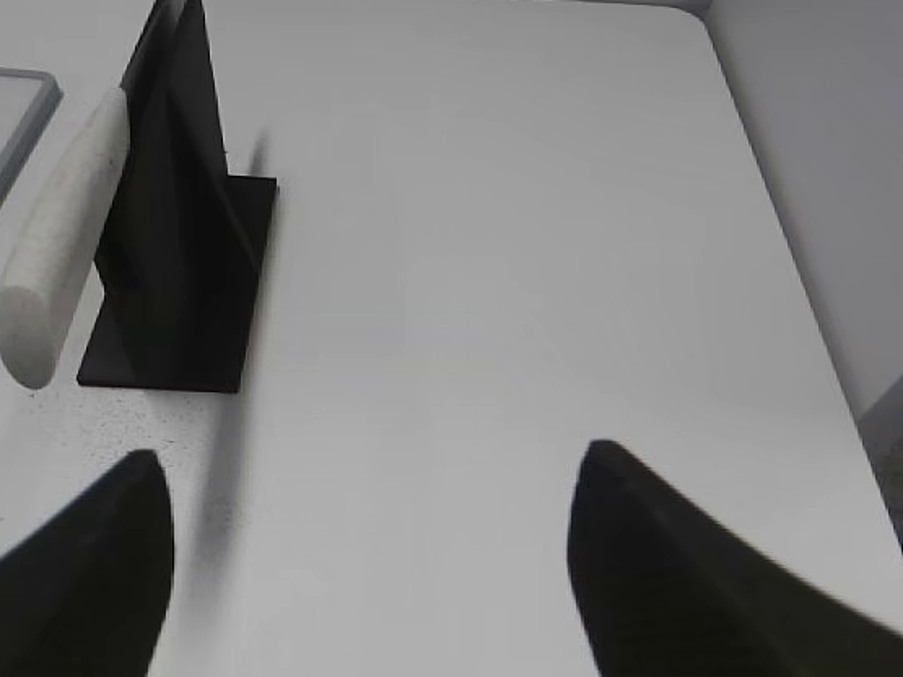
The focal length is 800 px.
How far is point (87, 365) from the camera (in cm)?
39.4
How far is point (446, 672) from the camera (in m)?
0.316
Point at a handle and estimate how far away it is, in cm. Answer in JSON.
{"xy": [47, 267], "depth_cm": 23.7}
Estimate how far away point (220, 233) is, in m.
0.415
